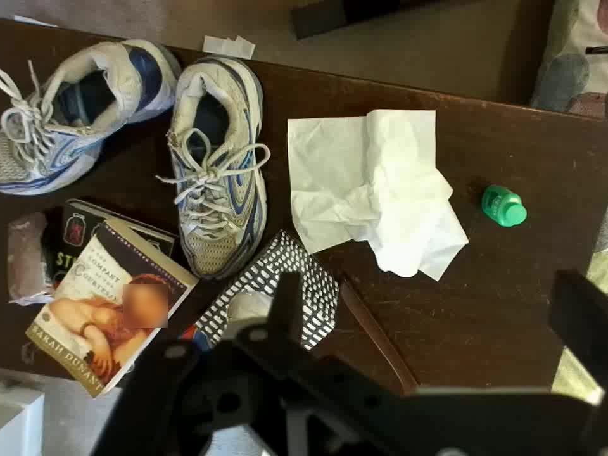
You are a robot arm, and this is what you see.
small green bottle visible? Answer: yes
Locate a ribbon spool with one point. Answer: I don't see any ribbon spool in this image.
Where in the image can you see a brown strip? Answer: 379,338
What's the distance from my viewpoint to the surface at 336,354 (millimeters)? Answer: around 655 mm
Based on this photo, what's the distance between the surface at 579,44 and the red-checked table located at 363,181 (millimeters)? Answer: The camera can't see the red-checked table from here.
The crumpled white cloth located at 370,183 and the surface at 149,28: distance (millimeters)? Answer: around 984 mm
